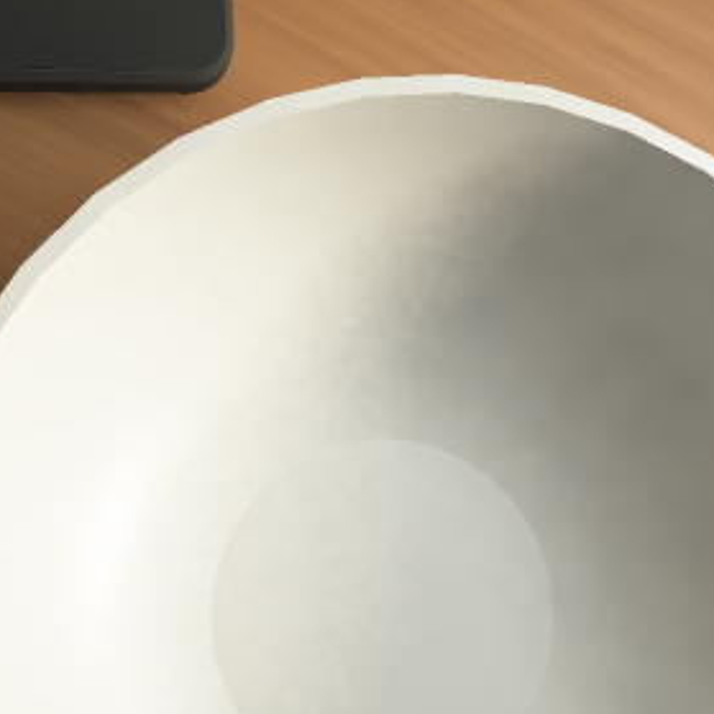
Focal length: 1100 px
Tell me if the bowl at 423,612 is nearer to the camera than 50cm. (yes/no)
yes
From this vantage point, how far off is pixel 6,362? I need it in centimetres. Tell me briefly.
About 17.0cm.
For pixel 574,298 and pixel 615,134, whose distance to the camera is larger? Tell me briefly.
Pixel 574,298 is farther.
